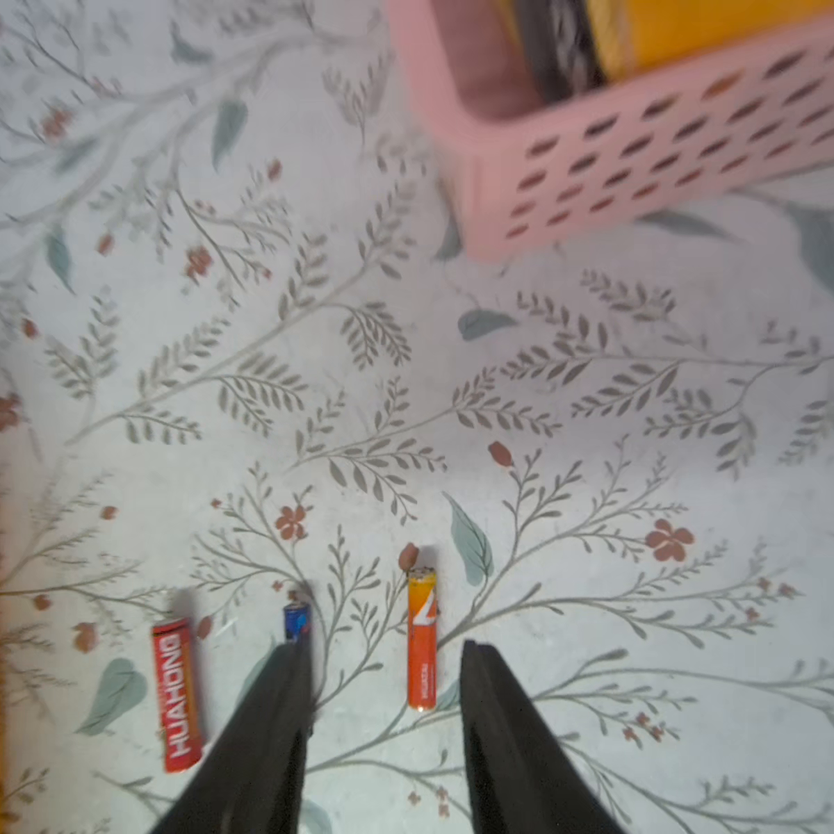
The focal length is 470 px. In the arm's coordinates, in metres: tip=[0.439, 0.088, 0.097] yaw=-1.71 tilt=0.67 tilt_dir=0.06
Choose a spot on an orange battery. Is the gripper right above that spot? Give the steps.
Orange battery: pixel (422, 641)
Going straight down, the gripper lands at: (417, 602)
Gap right in the image ≈ 0.002 m
Gap up in the image ≈ -0.012 m
Image right, in the arm's axes = (cos(yaw), sin(yaw)) = (cos(-1.71), sin(-1.71)) = (-0.139, -0.990)
Image up, in the arm's axes = (-sin(yaw), cos(yaw)) = (0.990, -0.139)
Move = gap right * image right + gap up * image up = 0.002 * (-0.139, -0.990) + (-0.012) * (0.990, -0.139) = (-0.012, 0.000) m
Target = tip + move = (0.439, 0.088) + (-0.012, 0.000) = (0.427, 0.088) m
Distance to move = sqrt((-0.012)^2 + 0.000^2) = 0.012 m
Lined up (within 0.02 m)? 0.012 < 0.02, so yes
